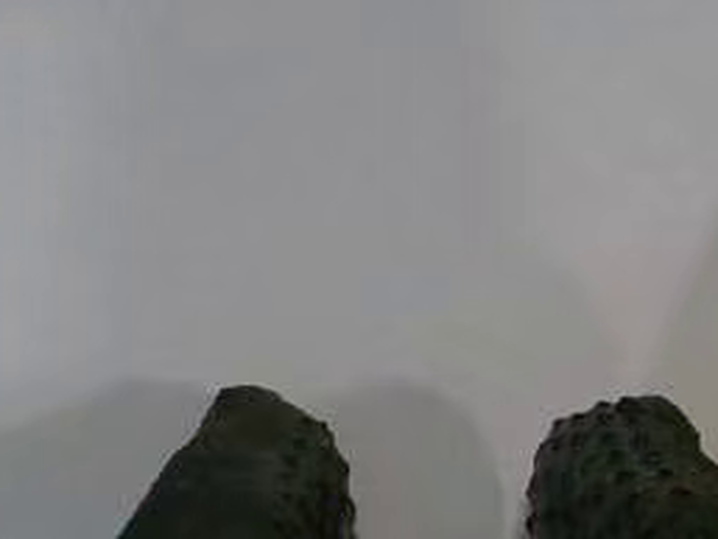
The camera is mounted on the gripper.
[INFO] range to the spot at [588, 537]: 9.2 cm
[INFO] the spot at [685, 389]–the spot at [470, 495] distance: 3.0 cm
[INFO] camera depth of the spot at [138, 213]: 11.6 cm
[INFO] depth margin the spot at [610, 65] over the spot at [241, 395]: 3.9 cm
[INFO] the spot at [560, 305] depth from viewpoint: 12.1 cm
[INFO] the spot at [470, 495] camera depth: 10.7 cm
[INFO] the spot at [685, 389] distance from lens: 12.2 cm
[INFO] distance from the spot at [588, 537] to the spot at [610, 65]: 7.1 cm
